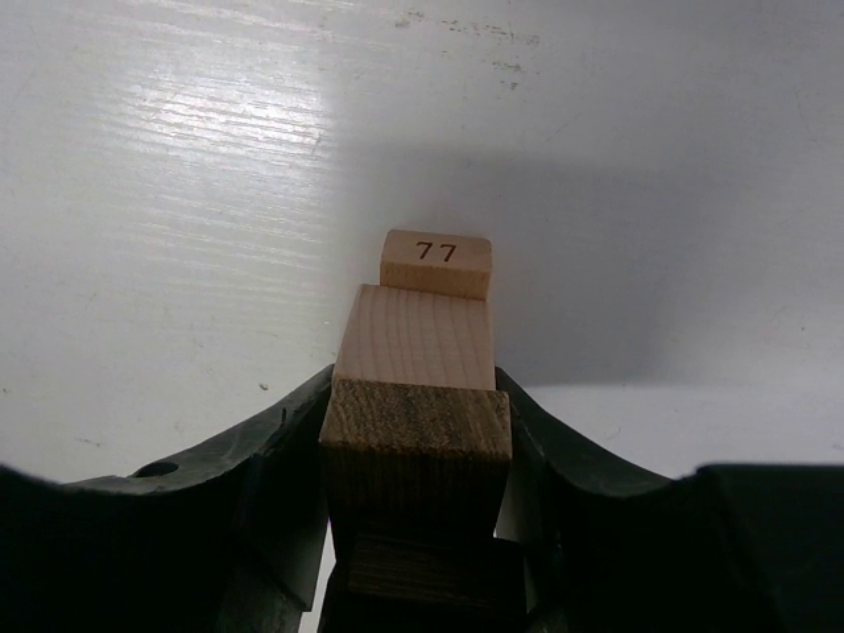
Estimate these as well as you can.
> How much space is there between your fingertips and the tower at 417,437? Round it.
6 centimeters
